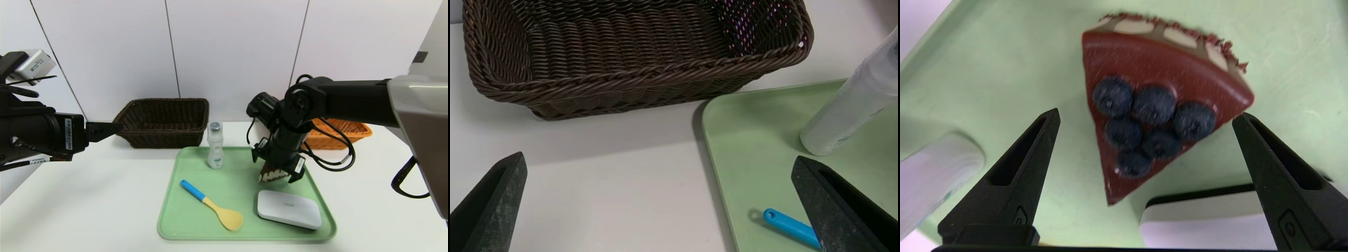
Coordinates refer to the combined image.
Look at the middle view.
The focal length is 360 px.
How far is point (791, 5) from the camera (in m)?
0.324
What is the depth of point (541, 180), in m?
0.363
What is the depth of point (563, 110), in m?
0.363
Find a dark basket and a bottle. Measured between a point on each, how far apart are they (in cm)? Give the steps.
Dark basket: at (631, 79), depth ≈ 29.0 cm
Bottle: at (875, 85), depth ≈ 26.8 cm
Difference in the image plane ≈ 18.4 cm
Depth difference = 29.0 - 26.8 = 2.2 cm
Distance = √(difference in the image plane² + depth difference²) = √(18.4² + 2.2²) = 18.5 cm
